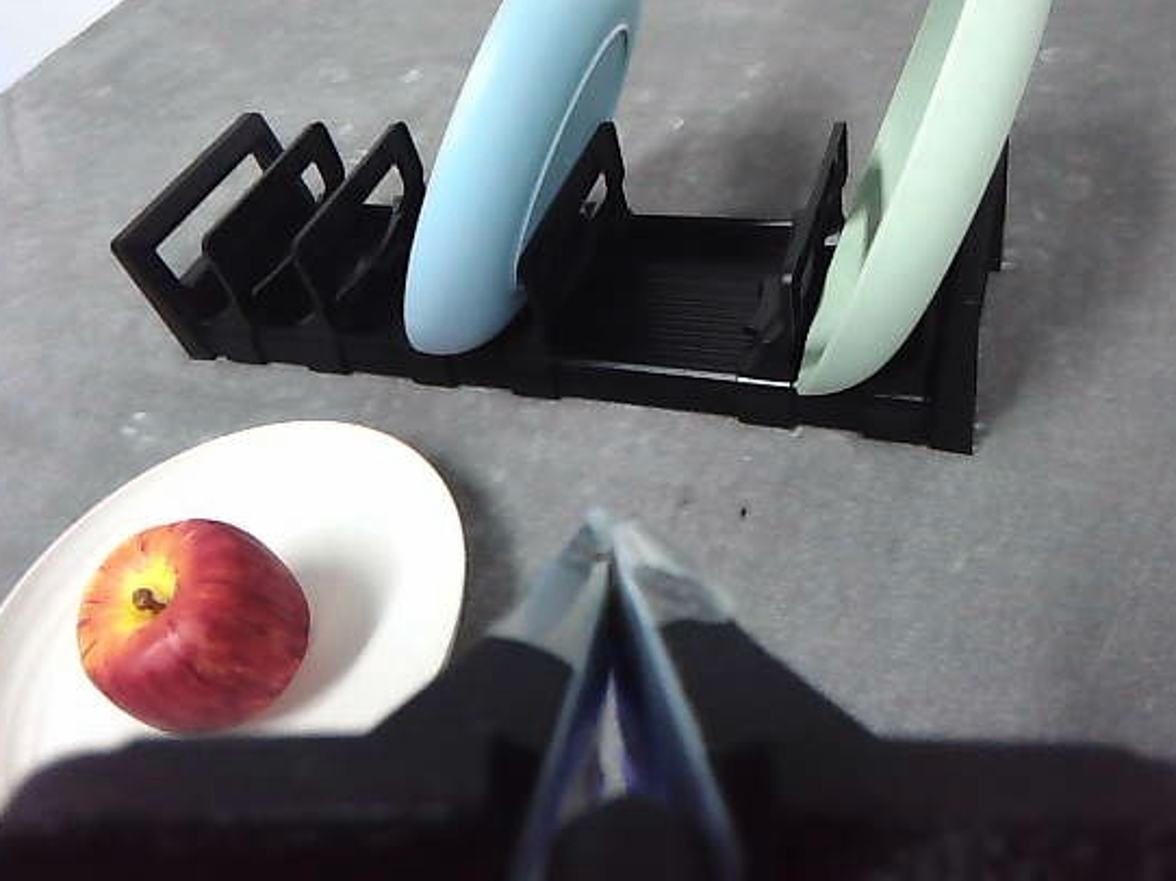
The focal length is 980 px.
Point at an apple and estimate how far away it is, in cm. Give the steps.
Pixel: (194, 619)
Opposite edges: (115, 550), (268, 704)
Apparent span = √((268 - 115)² + (704 - 550)²) = 217 px
Actual span ≈ 7.6 cm
Depth = focal length · actual span / apparent span = 980 · 7.6 / 217 = 34.3 cm
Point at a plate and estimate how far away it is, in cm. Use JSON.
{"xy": [545, 77], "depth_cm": 33.0}
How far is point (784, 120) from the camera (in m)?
0.564
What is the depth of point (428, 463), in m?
0.438
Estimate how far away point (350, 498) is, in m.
0.416
